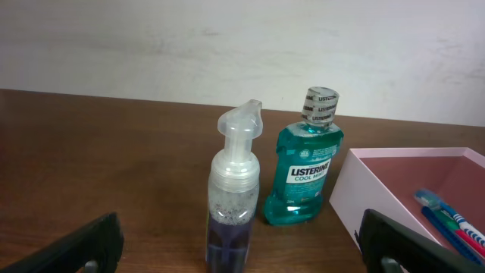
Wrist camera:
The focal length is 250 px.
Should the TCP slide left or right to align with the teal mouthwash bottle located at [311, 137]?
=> right
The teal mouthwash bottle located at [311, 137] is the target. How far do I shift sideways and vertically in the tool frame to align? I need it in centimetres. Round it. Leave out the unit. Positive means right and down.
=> [7, 4]
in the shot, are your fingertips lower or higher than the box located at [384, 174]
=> lower
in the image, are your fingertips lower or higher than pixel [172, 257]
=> higher
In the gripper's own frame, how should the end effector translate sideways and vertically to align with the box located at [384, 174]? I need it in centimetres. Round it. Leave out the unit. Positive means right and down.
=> [19, 12]
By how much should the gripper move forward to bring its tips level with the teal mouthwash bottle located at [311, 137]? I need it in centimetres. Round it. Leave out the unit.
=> 15
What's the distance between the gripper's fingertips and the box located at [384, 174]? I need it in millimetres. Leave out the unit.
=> 303
